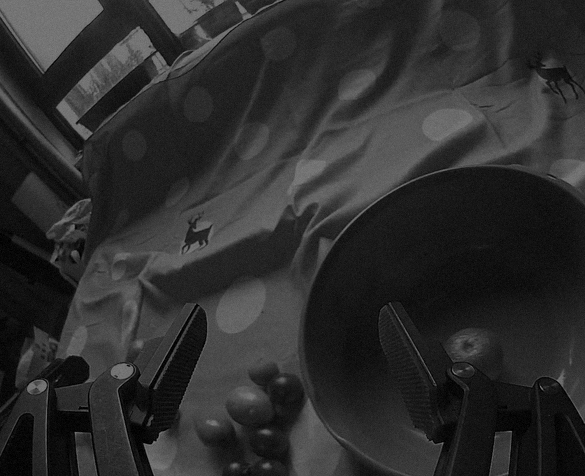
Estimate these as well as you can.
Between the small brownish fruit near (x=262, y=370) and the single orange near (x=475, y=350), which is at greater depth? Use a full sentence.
For the small brownish fruit near (x=262, y=370) versus the single orange near (x=475, y=350), the deeper object is the small brownish fruit.
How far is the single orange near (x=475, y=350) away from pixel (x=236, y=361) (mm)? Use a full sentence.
The single orange near (x=475, y=350) and pixel (x=236, y=361) are 222 mm apart.
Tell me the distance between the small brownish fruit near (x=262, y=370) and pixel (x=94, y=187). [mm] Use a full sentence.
The small brownish fruit near (x=262, y=370) and pixel (x=94, y=187) are 656 mm apart.
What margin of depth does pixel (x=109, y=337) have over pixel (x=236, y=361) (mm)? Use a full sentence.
In this image, pixel (x=109, y=337) is behind pixel (x=236, y=361) by roughly 122 mm.
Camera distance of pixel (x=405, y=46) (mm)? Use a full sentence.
The estimated depth of pixel (x=405, y=46) from the camera is 423 mm.
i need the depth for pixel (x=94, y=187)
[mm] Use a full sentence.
In camera coordinates, pixel (x=94, y=187) has a depth of 663 mm.
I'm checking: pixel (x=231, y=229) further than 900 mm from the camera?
No.
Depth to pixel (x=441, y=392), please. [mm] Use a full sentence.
The distance from the camera to pixel (x=441, y=392) comes out to 67 mm.
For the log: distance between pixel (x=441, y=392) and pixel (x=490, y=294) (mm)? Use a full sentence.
The distance separating pixel (x=441, y=392) and pixel (x=490, y=294) is roughly 182 mm.
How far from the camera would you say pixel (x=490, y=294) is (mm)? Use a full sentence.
Pixel (x=490, y=294) has a depth from the camera of 209 mm.
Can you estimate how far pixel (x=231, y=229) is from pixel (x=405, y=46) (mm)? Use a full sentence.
The direct distance between pixel (x=405, y=46) and pixel (x=231, y=229) works out to 396 mm.
